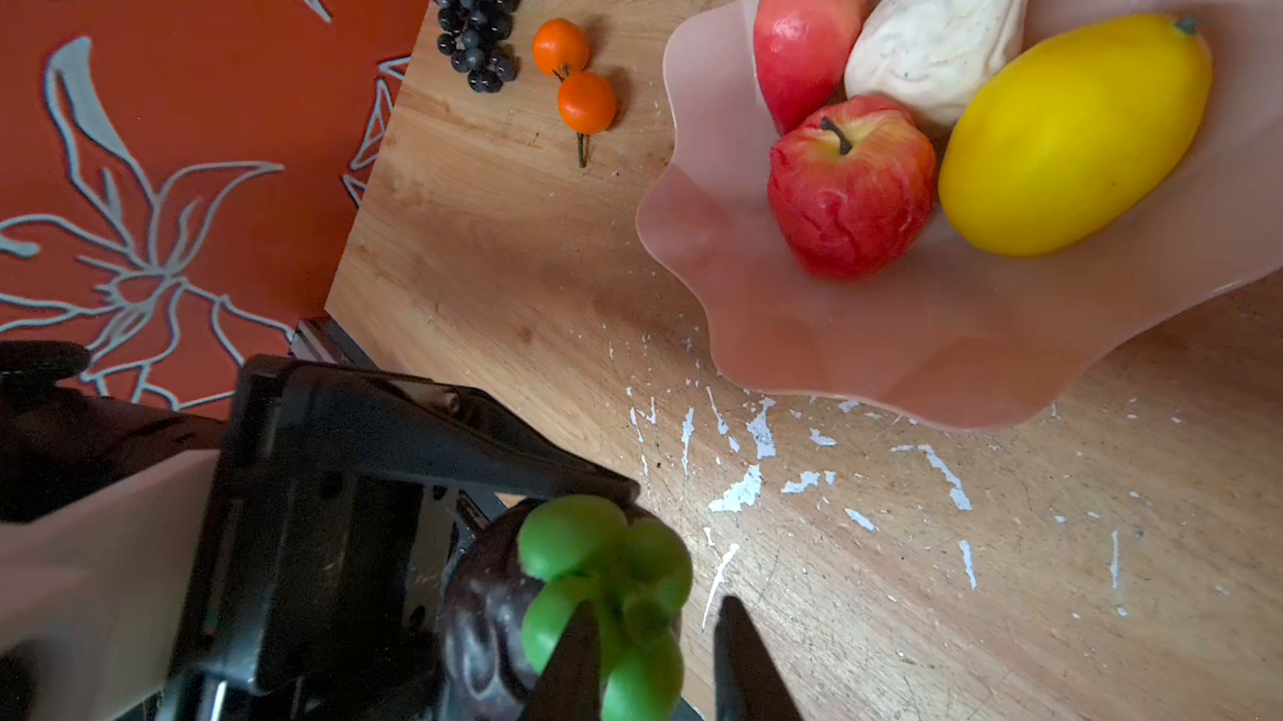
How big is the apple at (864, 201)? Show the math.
True span: about 7.2 cm
Edge pixels: (808, 117), (900, 255)
Span in pixels = sqrt((900 - 808)^2 + (255 - 117)^2) = 166 px
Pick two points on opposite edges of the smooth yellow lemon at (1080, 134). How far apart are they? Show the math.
True span: about 6.1 cm
Edge pixels: (1025, 52), (1129, 207)
Span in pixels = sqrt((1129 - 1025)^2 + (207 - 52)^2) = 187 px
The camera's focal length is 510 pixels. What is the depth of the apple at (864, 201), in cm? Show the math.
Distance from the camera = focal length * true span / span in pixels = 510 * 7.2 / 166 = 22.1 cm
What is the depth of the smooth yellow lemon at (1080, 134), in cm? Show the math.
Distance from the camera = focal length * true span / span in pixels = 510 * 6.1 / 187 = 16.6 cm
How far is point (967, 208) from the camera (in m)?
0.196
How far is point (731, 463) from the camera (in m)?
0.296
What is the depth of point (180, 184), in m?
0.526
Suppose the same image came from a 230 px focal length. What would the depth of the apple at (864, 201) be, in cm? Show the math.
Distance from the camera = focal length * true span / span in pixels = 230 * 7.2 / 166 = 10.0 cm
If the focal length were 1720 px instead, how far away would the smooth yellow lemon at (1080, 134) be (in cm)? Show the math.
Distance from the camera = focal length * true span / span in pixels = 1720 * 6.1 / 187 = 56.1 cm
